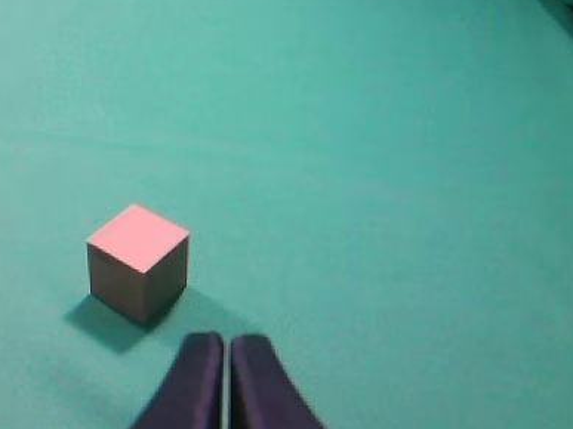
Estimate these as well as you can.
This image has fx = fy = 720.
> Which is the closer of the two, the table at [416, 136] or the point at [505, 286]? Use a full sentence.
The table at [416, 136] and the point at [505, 286] differ in depth, and the closer of them is the point at [505, 286].
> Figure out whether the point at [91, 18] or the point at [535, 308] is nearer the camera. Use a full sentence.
Of the point at [535, 308] and the point at [91, 18], the lower depth value goes to the point at [535, 308].
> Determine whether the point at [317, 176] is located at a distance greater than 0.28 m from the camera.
yep
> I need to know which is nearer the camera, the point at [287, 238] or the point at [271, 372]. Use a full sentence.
Comparing how far the point at [287, 238] and the point at [271, 372] are from the camera, the nearer is the point at [271, 372].
